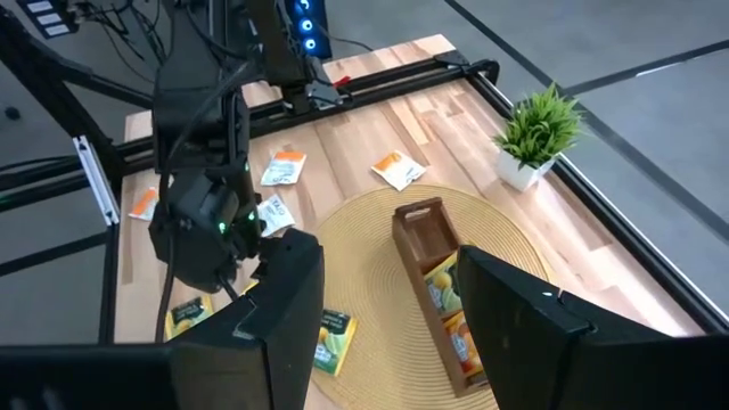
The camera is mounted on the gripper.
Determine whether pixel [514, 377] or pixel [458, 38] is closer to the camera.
Pixel [514, 377]

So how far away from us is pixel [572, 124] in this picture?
51.5 centimeters

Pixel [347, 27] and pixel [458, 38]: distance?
78.0 centimeters

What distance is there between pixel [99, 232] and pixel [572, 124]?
185.8 centimeters

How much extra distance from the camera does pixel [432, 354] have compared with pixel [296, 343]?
38.9 centimeters

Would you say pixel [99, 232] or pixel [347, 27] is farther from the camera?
Pixel [347, 27]

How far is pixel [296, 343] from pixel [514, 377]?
4.8 centimeters

